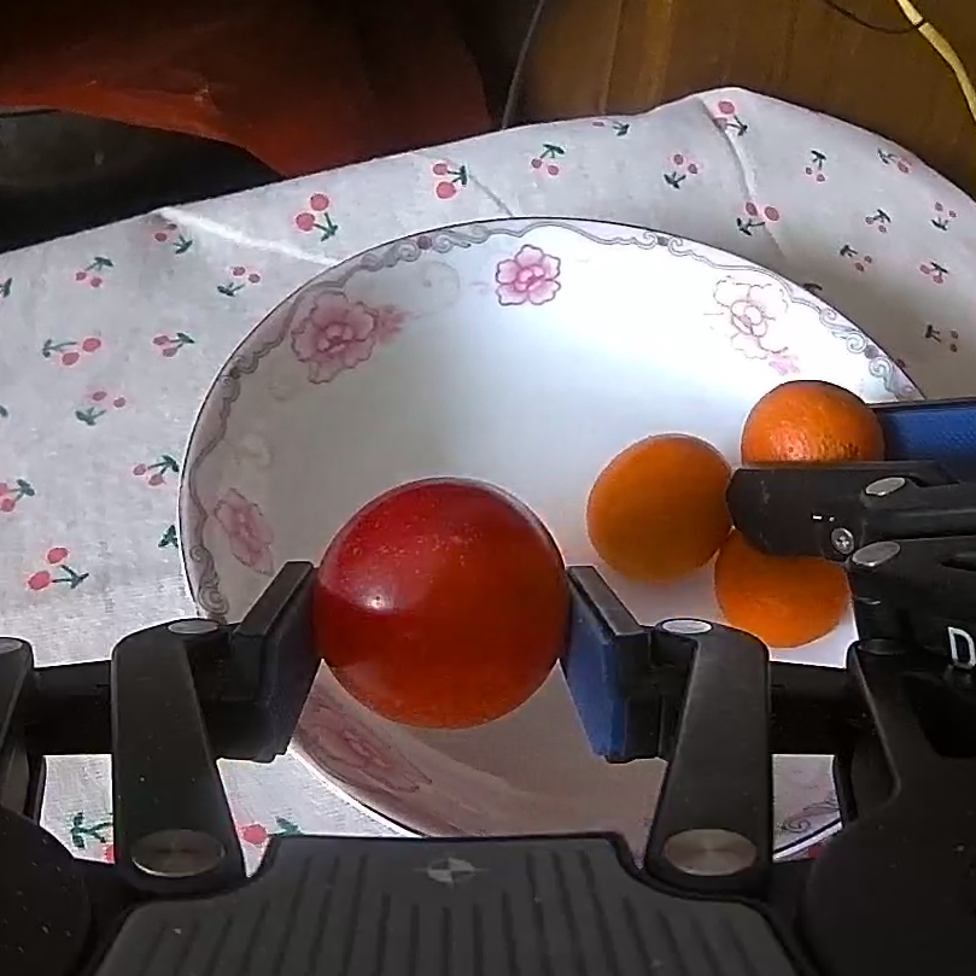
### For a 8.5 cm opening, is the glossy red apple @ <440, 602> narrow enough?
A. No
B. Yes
B

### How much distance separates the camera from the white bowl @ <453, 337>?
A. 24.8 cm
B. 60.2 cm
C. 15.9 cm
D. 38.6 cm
A

